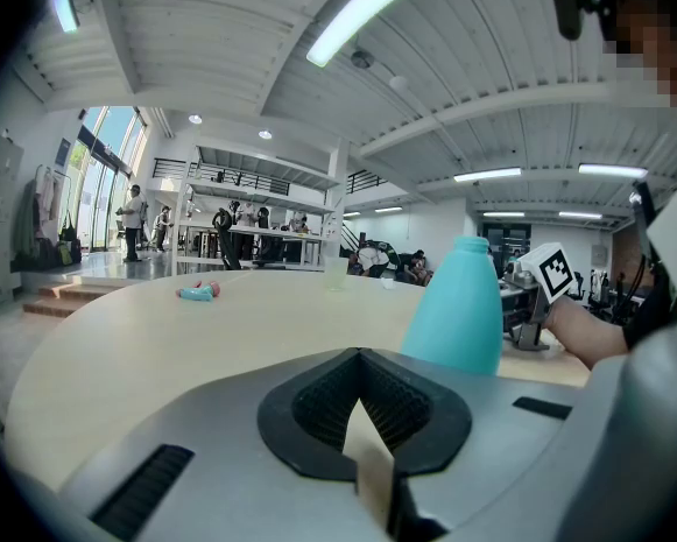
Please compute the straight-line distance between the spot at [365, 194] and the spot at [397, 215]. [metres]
1.278m.
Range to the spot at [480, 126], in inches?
62.2in.
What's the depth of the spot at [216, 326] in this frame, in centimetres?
22.6cm.
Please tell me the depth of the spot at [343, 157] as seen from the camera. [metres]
2.750m.
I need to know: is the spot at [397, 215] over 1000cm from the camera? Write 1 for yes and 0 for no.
0
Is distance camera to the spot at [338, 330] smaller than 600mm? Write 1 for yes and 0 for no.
1
